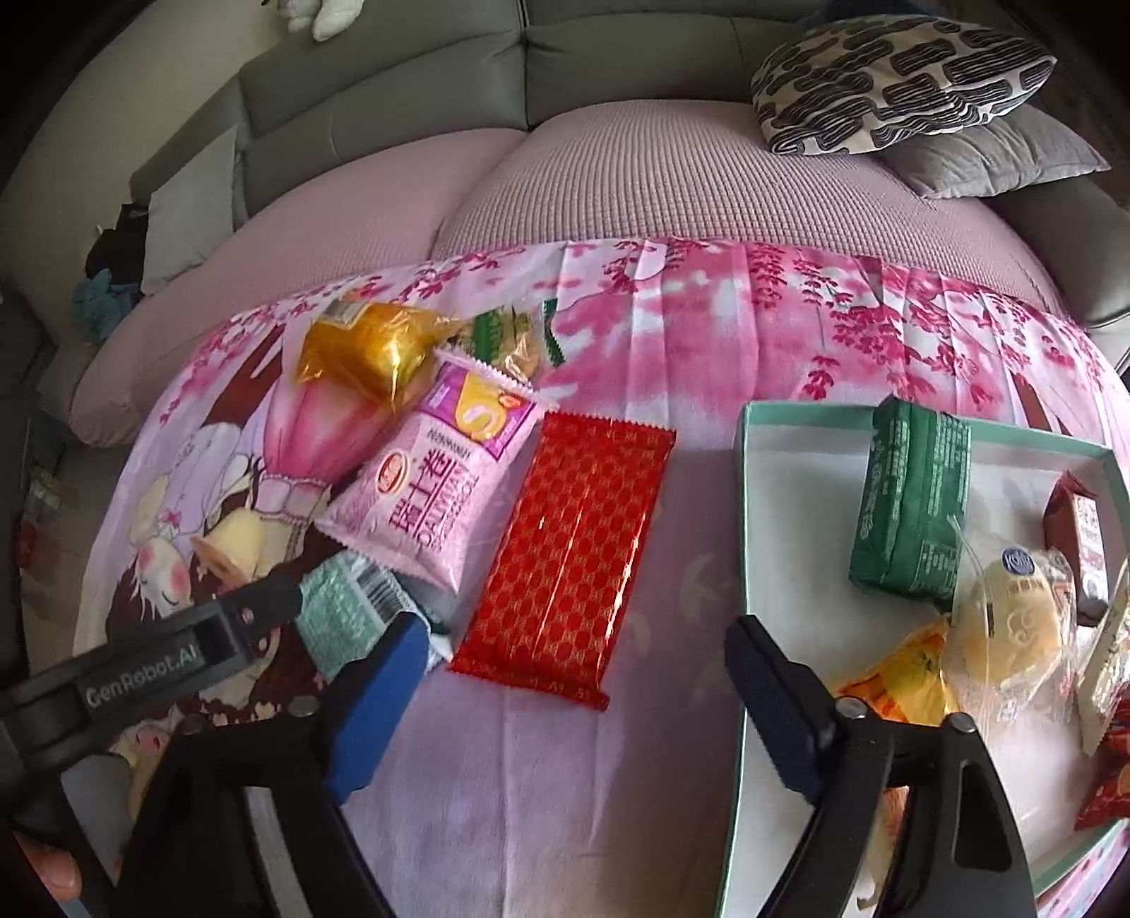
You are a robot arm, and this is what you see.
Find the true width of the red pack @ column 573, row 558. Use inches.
2.1 inches

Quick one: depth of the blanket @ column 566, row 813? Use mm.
126 millimetres

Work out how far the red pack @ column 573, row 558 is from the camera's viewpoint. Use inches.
6.3 inches

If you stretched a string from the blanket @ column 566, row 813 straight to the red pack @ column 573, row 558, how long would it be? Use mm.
96 millimetres

